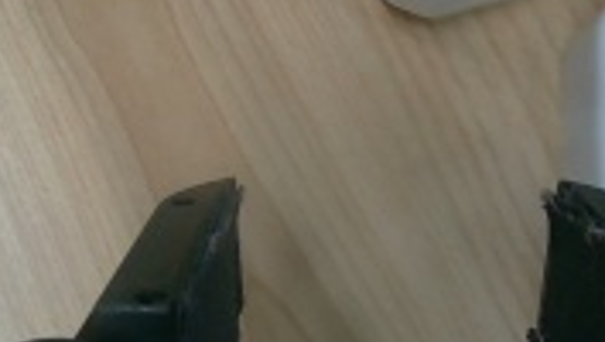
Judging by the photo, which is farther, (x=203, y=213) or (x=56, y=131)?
(x=56, y=131)

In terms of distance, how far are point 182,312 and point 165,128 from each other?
0.092 metres

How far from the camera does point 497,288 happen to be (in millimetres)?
156

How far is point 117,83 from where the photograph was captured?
163mm

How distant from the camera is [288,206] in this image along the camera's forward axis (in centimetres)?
15.8

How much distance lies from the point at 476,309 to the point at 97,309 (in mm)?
100

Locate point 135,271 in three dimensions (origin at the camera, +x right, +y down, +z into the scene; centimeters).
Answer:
(-1.8, 1.1, 8.0)

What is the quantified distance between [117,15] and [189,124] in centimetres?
3.0

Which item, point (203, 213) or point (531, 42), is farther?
point (531, 42)

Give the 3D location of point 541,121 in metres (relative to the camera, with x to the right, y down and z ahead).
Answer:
(0.055, -0.011, 0.169)

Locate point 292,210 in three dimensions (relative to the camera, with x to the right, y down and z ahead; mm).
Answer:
(-2, 8, 157)

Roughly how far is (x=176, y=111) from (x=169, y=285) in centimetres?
8.9

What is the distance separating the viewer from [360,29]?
17.2 centimetres

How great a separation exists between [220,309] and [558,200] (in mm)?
47

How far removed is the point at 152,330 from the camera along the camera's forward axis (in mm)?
73

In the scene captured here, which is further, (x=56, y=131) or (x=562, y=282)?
(x=56, y=131)

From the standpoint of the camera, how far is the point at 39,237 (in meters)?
0.151

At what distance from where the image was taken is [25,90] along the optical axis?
16.0cm

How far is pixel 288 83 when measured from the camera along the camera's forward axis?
0.166 metres

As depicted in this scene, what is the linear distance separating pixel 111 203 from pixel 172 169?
0.57 inches

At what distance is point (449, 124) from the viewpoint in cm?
16.6
